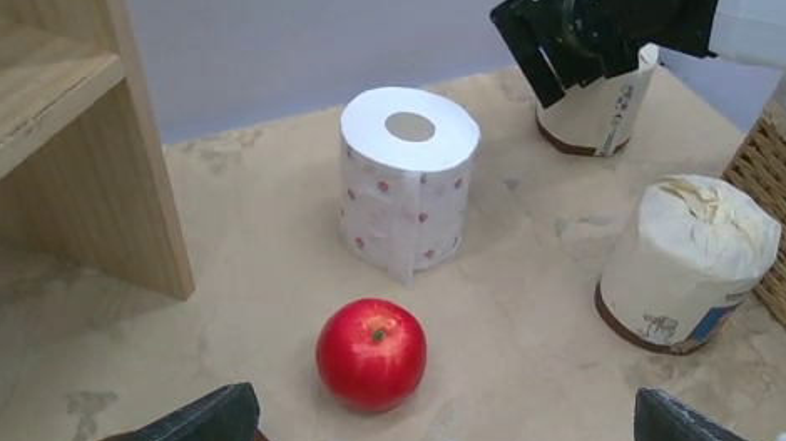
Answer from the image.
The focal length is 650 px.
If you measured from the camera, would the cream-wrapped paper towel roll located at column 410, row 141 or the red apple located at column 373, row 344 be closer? The red apple.
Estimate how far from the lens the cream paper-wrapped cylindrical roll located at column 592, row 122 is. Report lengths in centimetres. 66.7 centimetres.
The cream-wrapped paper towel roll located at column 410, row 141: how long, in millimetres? 151 millimetres.
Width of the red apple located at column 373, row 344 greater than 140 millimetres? No.
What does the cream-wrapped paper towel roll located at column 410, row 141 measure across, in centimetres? 10.2 centimetres.
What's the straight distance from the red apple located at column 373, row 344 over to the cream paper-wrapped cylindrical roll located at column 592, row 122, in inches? 14.5 inches.
